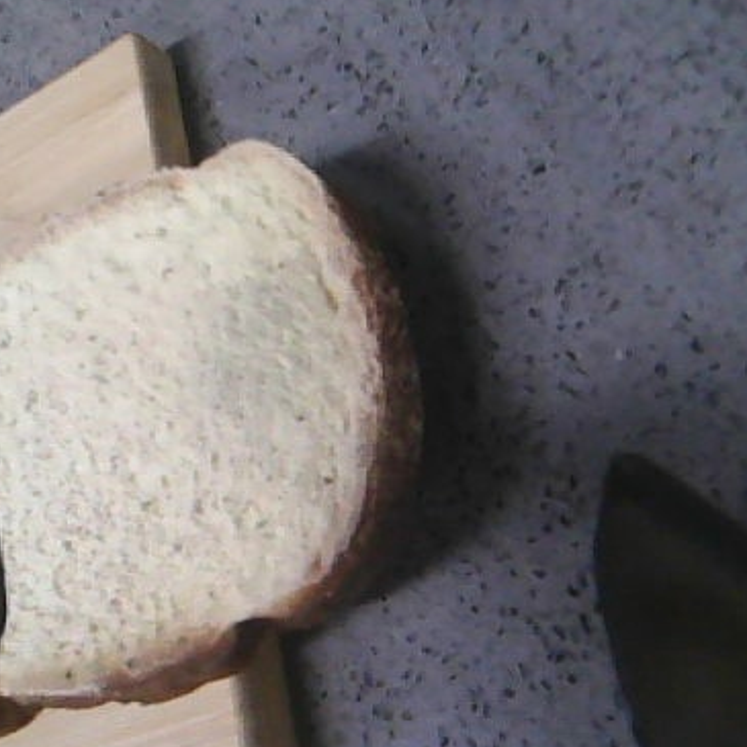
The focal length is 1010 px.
### Could you estimate how far the thick pale bread slice is from the camera?
The thick pale bread slice has a depth from the camera of 202 millimetres.

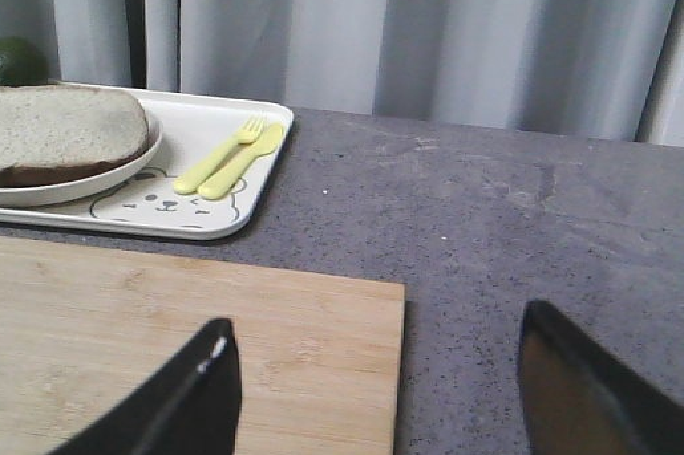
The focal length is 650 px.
### Could you estimate how far the tray at (x=144, y=207) is from the camera?
The tray at (x=144, y=207) has a depth from the camera of 518 millimetres.

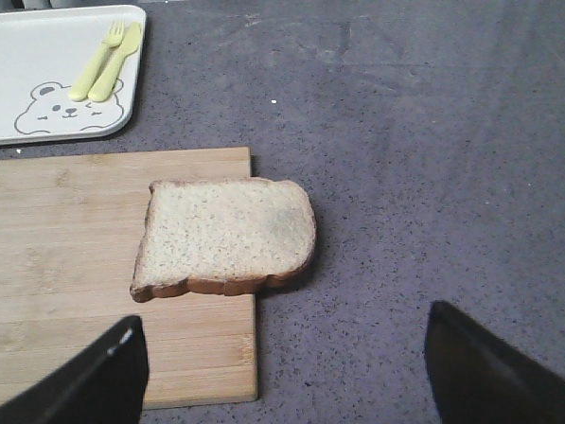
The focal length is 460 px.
### Could you estimate how far the thick pale bread slice is from the camera?
The thick pale bread slice has a depth from the camera of 367 millimetres.

